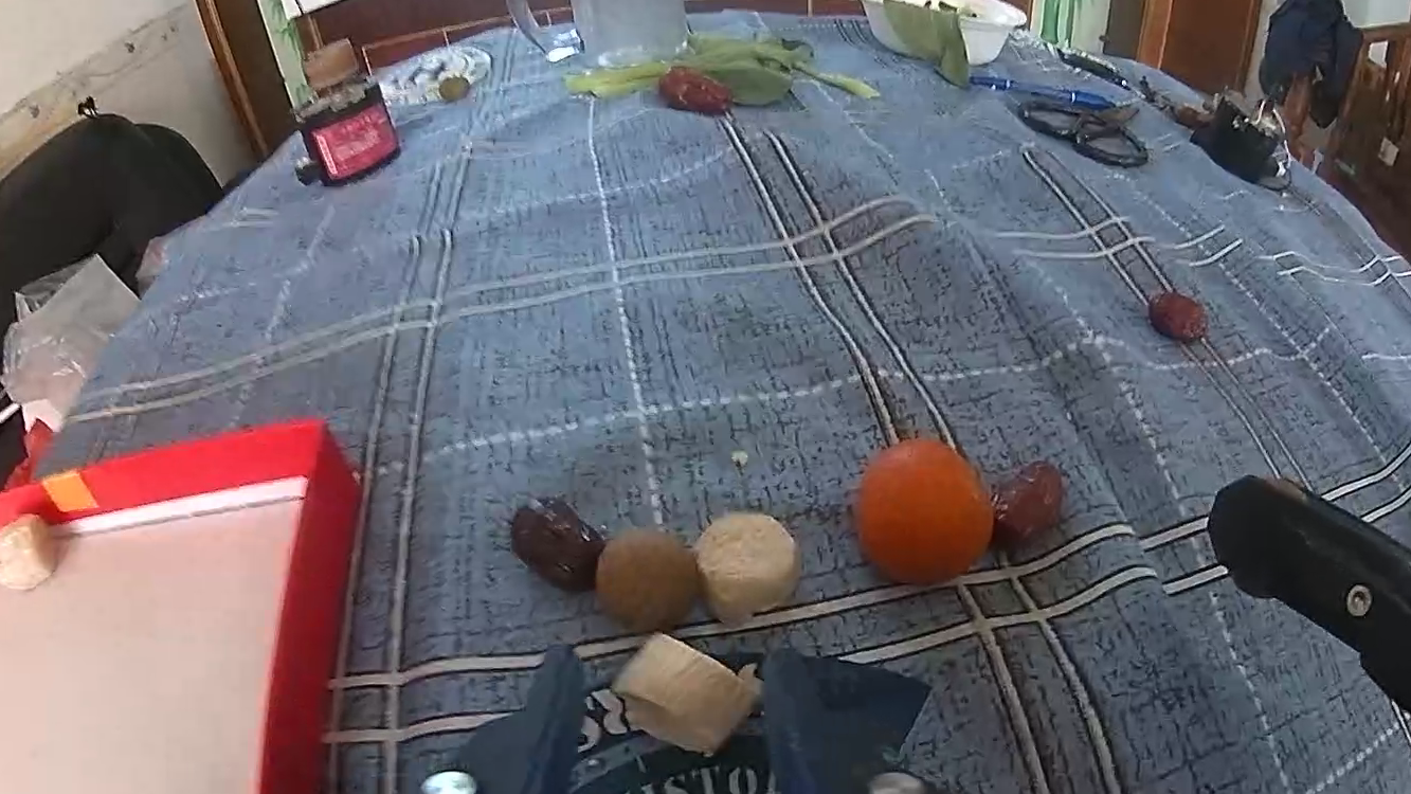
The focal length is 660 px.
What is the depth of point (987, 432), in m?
0.17
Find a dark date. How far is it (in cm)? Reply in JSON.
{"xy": [555, 543], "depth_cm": 14.7}
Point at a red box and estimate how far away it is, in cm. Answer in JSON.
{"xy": [309, 522], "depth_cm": 14.1}
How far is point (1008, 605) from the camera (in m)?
0.14
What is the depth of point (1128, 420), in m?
0.16
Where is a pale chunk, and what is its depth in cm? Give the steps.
Position in the image: (746, 564)
Edge pixels: (735, 511), (760, 612)
Apparent size = sqrt((760 - 735)**2 + (612 - 511)**2) = 104 px
Actual size ~ 2.3 cm
Depth = focal length * actual size / apparent size = 660 * 2.3 / 104 = 14.6 cm
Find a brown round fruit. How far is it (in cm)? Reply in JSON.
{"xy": [646, 579], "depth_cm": 13.5}
